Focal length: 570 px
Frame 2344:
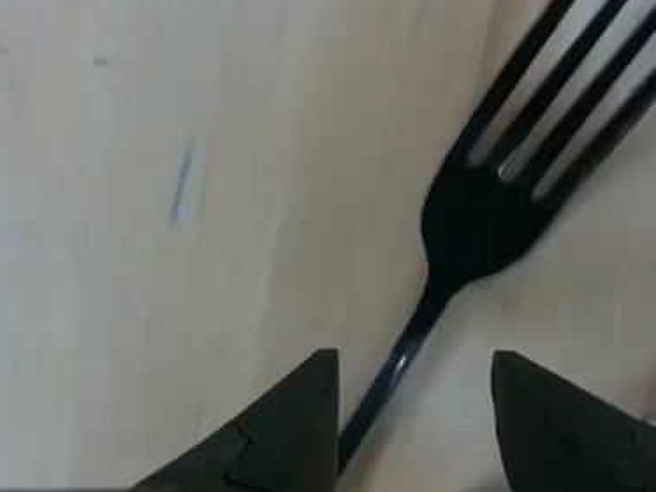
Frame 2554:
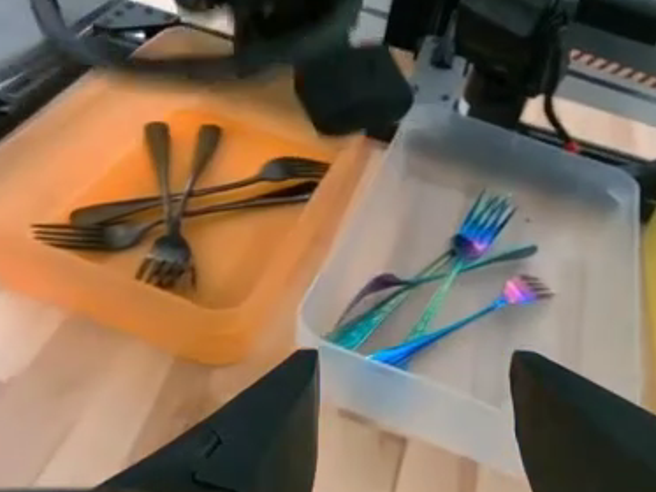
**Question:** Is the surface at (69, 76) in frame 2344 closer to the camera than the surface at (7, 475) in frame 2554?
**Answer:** yes

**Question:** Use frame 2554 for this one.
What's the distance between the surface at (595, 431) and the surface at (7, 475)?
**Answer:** 30.4 cm

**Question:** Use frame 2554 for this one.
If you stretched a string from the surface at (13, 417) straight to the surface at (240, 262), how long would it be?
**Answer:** 16.2 cm

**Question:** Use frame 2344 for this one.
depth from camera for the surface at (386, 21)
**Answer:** 10.5 cm

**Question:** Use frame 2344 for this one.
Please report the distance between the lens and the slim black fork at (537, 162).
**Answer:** 10.8 cm

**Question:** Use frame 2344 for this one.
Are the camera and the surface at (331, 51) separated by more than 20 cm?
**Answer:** no

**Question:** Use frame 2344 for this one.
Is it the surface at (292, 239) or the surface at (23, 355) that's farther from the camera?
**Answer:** the surface at (23, 355)

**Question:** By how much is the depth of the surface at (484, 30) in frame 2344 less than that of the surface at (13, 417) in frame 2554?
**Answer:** 20.5 cm

